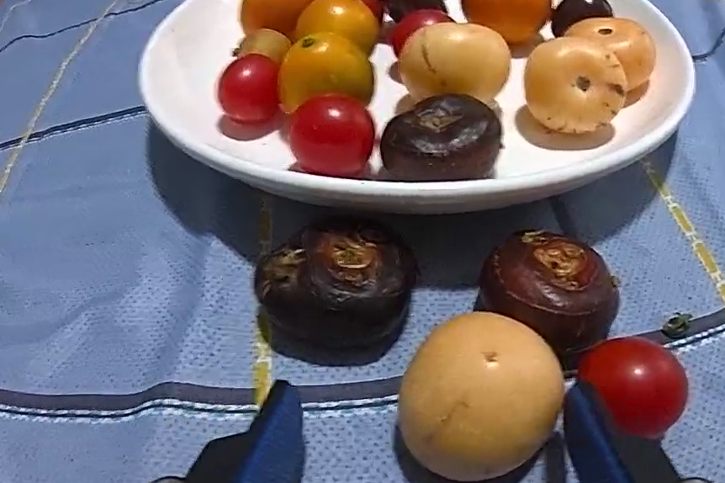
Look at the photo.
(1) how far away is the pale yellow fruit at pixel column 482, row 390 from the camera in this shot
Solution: The depth is 0.106 m.
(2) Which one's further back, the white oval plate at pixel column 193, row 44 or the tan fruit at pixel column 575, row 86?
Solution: That would be the white oval plate.
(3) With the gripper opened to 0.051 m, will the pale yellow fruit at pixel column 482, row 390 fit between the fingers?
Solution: yes
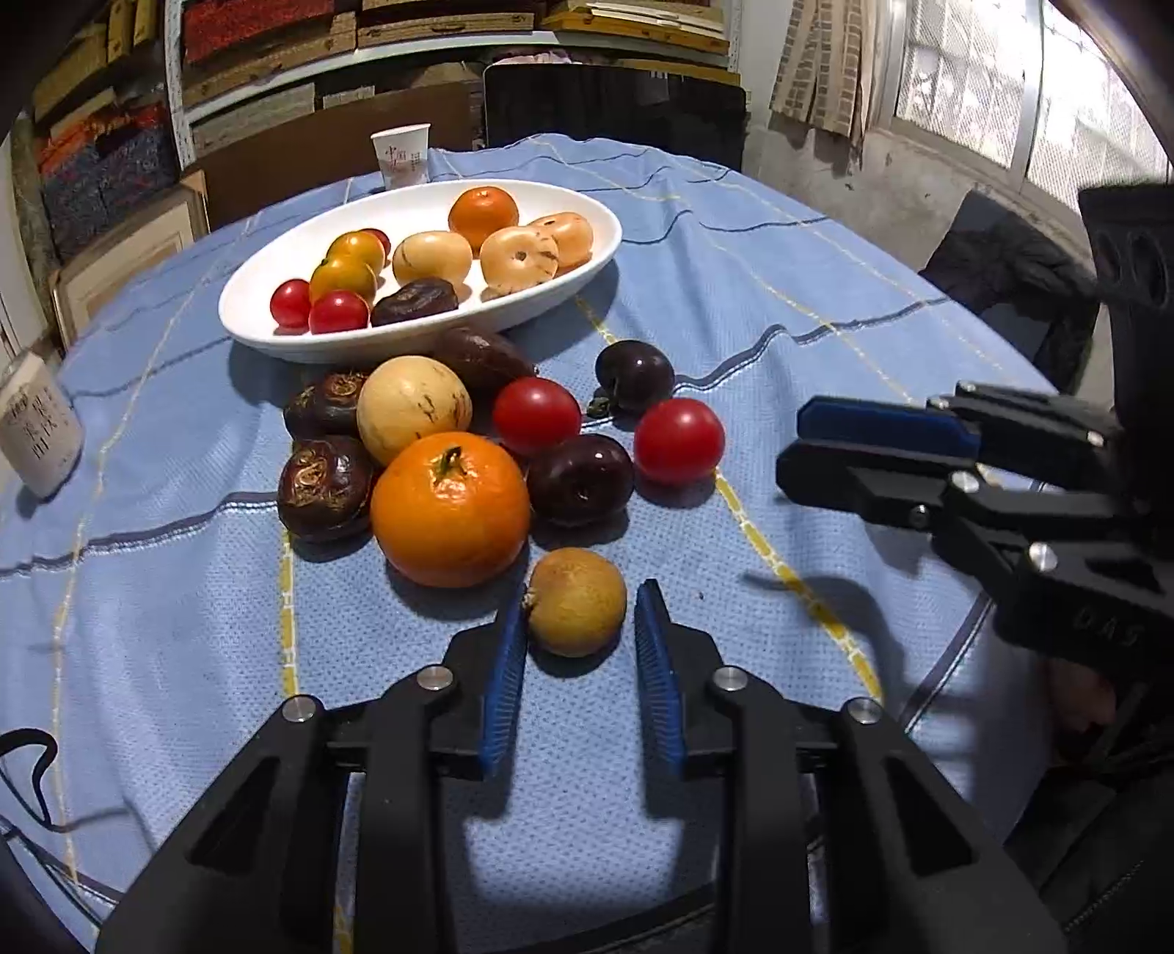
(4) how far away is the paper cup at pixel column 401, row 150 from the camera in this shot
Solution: The depth is 0.386 m.
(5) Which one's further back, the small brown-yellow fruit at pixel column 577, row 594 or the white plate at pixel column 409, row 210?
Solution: That would be the white plate.
